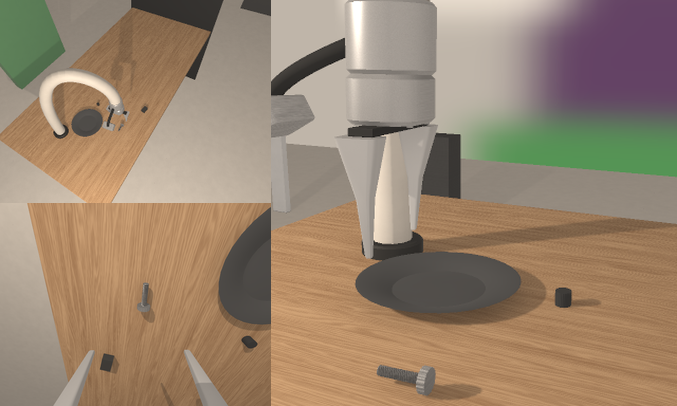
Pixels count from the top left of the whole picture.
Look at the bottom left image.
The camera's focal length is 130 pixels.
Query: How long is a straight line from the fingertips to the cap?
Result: roughly 27.1 cm
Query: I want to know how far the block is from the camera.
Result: roughly 31.3 cm
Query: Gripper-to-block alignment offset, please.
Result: left 7.3 cm; down 17.8 cm
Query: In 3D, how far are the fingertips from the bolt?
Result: roughly 12.0 cm
